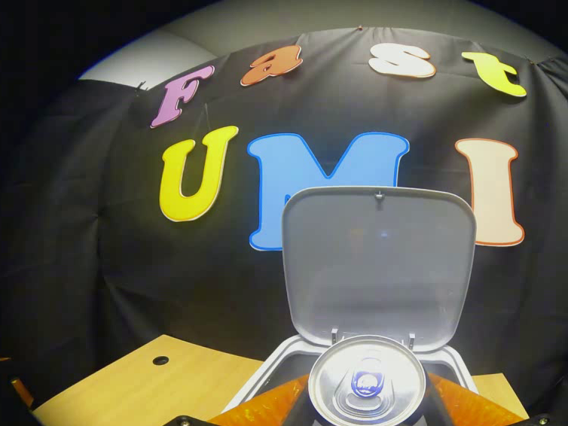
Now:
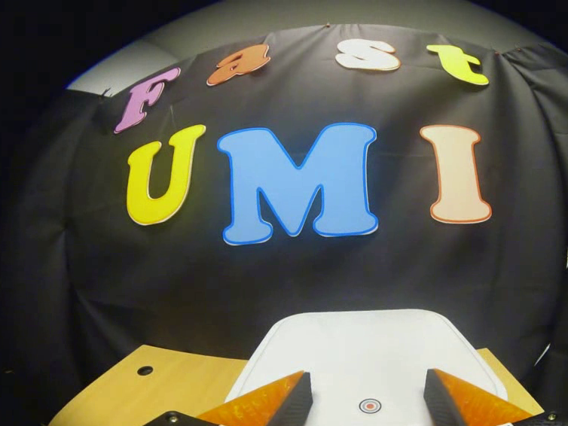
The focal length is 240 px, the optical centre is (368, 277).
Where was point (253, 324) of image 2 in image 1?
[275, 327]
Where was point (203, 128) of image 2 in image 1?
[236, 129]
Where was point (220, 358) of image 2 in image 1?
[236, 356]
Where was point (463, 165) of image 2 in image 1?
[498, 183]
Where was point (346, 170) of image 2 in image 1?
[377, 183]
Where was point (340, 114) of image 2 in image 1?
[372, 123]
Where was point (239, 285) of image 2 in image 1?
[263, 289]
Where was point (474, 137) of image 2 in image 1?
[512, 153]
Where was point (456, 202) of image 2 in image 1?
[489, 222]
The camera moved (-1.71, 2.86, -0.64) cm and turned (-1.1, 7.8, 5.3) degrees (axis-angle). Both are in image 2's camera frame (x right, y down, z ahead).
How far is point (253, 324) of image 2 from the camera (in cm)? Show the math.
Match in image 1: (275, 327)
Lens distortion: too large to triangulate
Depth by eye ~ 54.1 cm
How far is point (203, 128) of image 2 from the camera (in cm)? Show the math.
Match in image 1: (236, 129)
Lens distortion: too large to triangulate
Depth by eye ~ 38.5 cm
